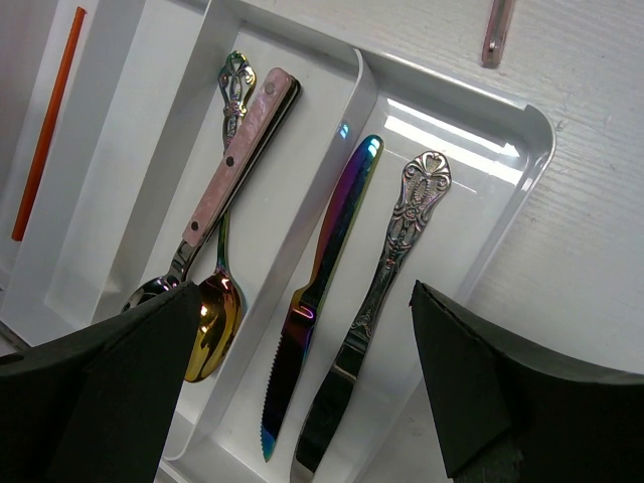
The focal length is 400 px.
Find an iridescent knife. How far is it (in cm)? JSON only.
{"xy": [307, 301], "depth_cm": 24.0}
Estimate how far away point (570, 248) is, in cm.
19.9
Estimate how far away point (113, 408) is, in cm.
8.8
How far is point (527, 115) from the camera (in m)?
0.17
